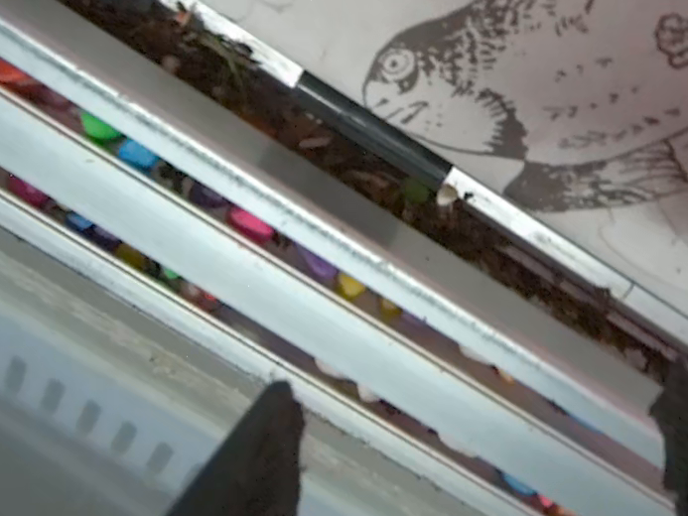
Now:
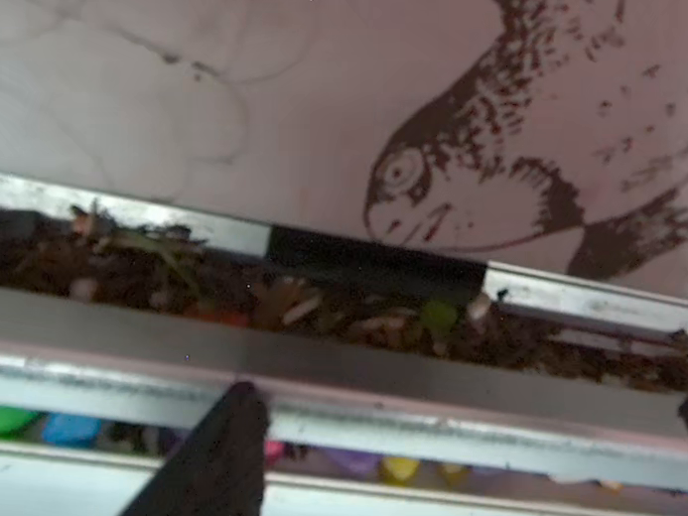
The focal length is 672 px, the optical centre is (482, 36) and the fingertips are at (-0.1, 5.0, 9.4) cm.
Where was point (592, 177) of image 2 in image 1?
[539, 125]
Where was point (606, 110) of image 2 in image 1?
[561, 78]
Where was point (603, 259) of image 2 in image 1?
[534, 193]
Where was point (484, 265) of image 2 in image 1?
[449, 163]
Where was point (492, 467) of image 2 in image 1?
[416, 317]
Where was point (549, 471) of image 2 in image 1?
[459, 341]
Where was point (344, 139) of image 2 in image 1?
[361, 24]
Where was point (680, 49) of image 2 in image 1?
[632, 52]
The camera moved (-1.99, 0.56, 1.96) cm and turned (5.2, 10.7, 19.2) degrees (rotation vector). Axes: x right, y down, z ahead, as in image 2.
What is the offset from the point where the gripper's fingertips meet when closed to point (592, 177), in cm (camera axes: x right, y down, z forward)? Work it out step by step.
Match in image 1: (539, 125)
Lens distortion: small
With the camera's turn undone = (539, 125) rotated by (-5.2, -10.7, -19.2) degrees = (452, 184)
Parallax in x = 452 - 592 = -140 px
Pixels from centre = 452 - 482 = -30 px
Depth = (focal length × move right - pixels from centre × move ahead) / parallax = (672 × (-1.99) - (-30) × 1.96) / (-140) = (-1337.28 - (-58.8)) / (-140) = -1278.48 / (-140) = 9.1 cm
Right of the camera = (x - centre x) × depth / focal length = (592 - 482) × 9.1 / 672 = 1.5 cm
Down from the camera = (y - centre y) × depth / focal length = (177 - 36) × 9.1 / 672 = 1.9 cm
Offset = (right, down, depth) - fingertips = (1.5, 1.9, 9.1) - (-0.1, 5.0, 9.4) = (1.6, -3.1, -0.3) cm
Between the fingers? no
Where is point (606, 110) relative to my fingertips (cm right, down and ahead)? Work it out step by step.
Match in image 1: (561, 78)
Lens distortion: small
With the camera's turn undone = (561, 78) rotated by (-5.2, -10.7, -19.2) degrees = (457, 131)
Parallax in x = 457 - 606 = -149 px
Pixels from centre = 457 - 482 = -25 px
Depth = (focal length × move right - pixels from centre × move ahead) / parallax = (672 × (-1.99) - (-25) × 1.96) / (-149) = (-1337.28 - (-49)) / (-149) = -1288.28 / (-149) = 8.6 cm
Right of the camera = (x - centre x) × depth / focal length = (606 - 482) × 8.6 / 672 = 1.6 cm
Down from the camera = (y - centre y) × depth / focal length = (110 - 36) × 8.6 / 672 = 0.9 cm
Offset = (right, down, depth) - fingertips = (1.6, 0.9, 8.6) - (-0.1, 5.0, 9.4) = (1.7, -4.1, -0.8) cm
Between the fingers? no
